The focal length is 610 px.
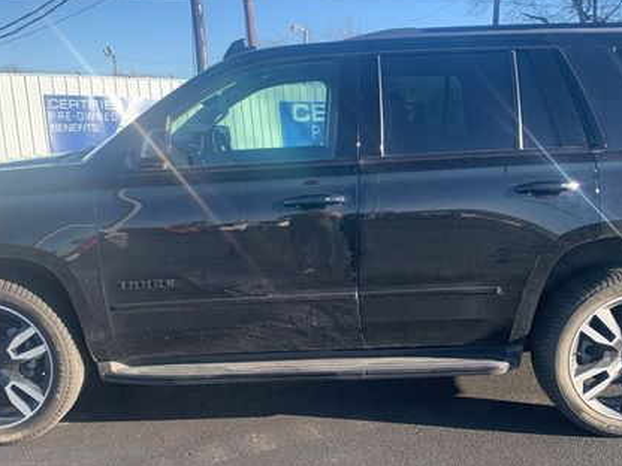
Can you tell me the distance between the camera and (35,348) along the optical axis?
9.90ft

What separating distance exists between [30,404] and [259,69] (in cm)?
206

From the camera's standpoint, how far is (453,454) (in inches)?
115

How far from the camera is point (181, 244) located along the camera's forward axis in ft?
9.53

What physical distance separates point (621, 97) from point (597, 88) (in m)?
0.12

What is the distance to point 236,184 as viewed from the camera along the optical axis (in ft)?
9.61

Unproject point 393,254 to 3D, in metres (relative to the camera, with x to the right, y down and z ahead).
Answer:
(0.40, 0.11, 2.94)

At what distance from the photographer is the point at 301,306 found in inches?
117

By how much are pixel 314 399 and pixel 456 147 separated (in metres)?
1.64

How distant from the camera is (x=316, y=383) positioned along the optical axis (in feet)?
12.4

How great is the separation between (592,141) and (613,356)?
1.06 metres

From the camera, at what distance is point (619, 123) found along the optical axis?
3011mm

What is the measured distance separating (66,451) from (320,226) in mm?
1719

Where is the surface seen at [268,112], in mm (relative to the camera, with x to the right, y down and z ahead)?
(-232, -649, 3354)

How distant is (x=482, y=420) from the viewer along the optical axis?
10.7ft

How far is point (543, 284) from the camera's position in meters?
2.99

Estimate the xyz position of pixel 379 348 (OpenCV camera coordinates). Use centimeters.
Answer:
(34, 59, 309)

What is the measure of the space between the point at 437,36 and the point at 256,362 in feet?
6.18
